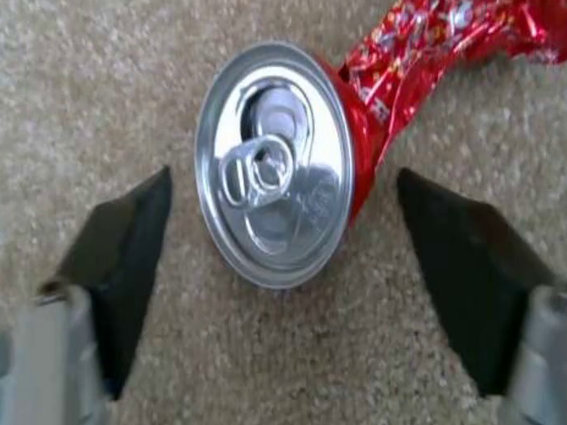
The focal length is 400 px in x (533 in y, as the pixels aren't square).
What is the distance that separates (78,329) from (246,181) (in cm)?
5.9

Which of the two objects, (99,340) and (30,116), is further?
(30,116)

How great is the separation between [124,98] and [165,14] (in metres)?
0.032

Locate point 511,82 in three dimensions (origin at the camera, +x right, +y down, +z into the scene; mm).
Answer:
(82, -35, 148)

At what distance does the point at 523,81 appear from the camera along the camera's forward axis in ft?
0.484

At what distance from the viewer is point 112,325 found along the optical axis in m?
0.078

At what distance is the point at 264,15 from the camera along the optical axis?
159 millimetres

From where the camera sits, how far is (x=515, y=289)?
79mm

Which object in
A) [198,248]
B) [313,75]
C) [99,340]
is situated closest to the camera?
[99,340]

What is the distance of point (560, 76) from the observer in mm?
147

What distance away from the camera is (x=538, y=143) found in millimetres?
145

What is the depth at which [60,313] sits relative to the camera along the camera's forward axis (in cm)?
6.9

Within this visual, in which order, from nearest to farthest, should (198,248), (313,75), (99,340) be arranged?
(99,340) → (313,75) → (198,248)

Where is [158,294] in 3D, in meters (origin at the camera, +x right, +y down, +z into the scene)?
(-0.048, 0.024, 0.149)

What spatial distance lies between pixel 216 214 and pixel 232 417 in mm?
58

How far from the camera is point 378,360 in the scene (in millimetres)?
141

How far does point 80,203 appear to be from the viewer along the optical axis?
155mm

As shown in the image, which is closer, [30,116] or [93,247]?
[93,247]

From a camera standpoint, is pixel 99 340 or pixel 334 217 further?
pixel 334 217

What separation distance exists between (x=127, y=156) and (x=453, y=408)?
138 millimetres

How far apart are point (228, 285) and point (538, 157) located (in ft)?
0.378

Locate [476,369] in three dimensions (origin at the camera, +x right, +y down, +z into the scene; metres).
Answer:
(0.043, 0.026, 0.092)

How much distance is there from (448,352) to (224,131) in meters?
0.092
